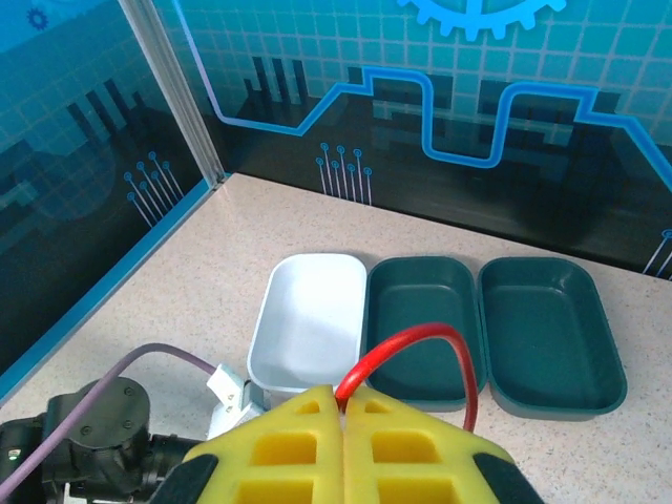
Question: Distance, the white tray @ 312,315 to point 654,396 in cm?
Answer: Approx. 50.2 centimetres.

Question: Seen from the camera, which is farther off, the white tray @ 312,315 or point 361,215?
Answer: Point 361,215.

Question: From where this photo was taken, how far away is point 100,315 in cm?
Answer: Approx. 77.5 centimetres.

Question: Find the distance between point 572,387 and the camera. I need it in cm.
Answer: Approx. 56.4 centimetres.

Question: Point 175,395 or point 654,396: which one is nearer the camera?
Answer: Point 654,396.

